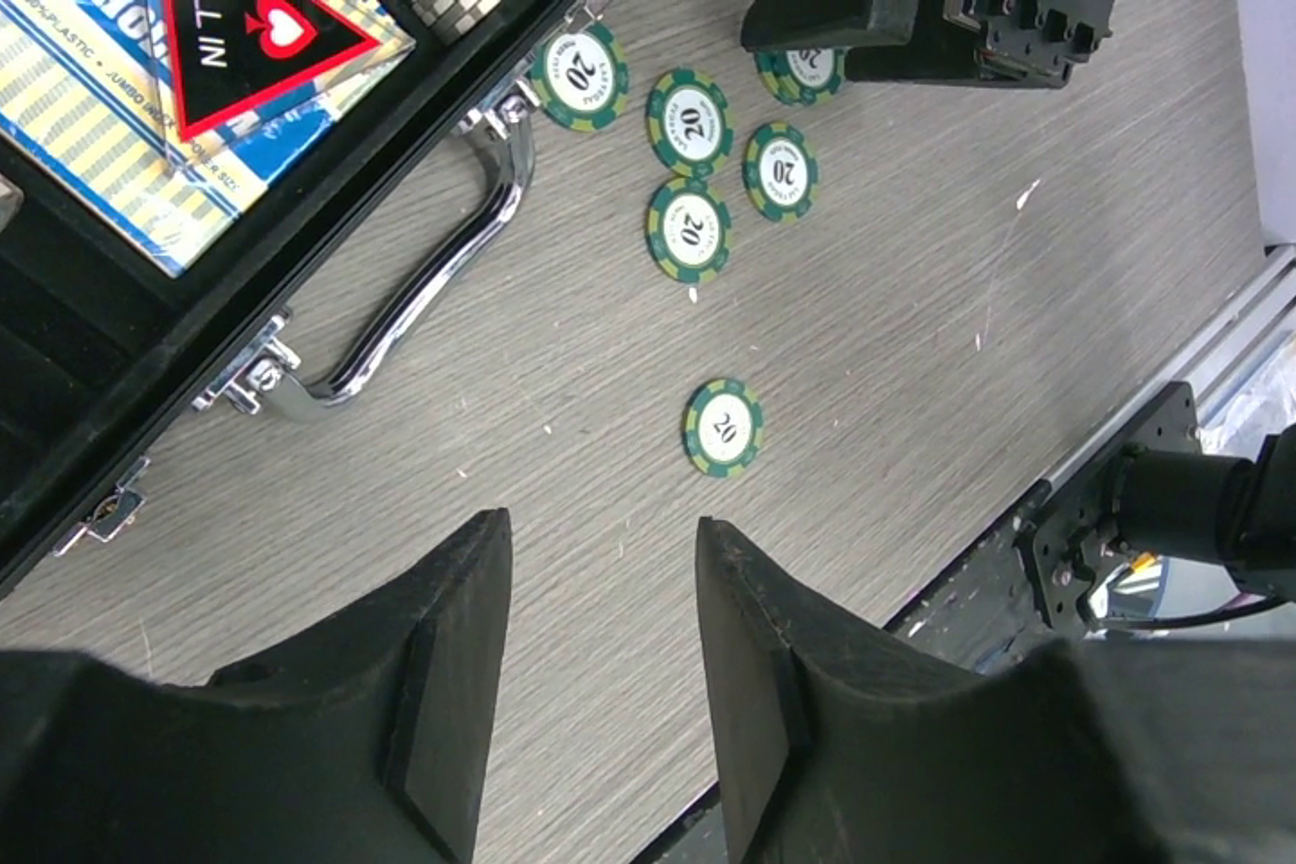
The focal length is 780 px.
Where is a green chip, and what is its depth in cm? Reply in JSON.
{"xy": [690, 126], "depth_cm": 29.4}
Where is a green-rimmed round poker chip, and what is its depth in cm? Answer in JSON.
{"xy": [780, 171], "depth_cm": 31.9}
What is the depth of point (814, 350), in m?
0.341
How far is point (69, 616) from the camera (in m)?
0.204
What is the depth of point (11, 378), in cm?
17.6
